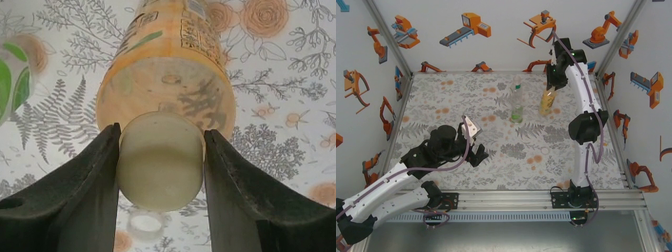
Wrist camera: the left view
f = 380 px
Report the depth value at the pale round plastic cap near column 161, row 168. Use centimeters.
~13.2 cm
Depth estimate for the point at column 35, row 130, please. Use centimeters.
~38.0 cm
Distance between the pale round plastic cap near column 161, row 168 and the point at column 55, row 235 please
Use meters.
~0.072 m
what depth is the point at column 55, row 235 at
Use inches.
~2.4 in
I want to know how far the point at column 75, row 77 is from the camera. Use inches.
~13.7 in
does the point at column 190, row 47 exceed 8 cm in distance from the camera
yes
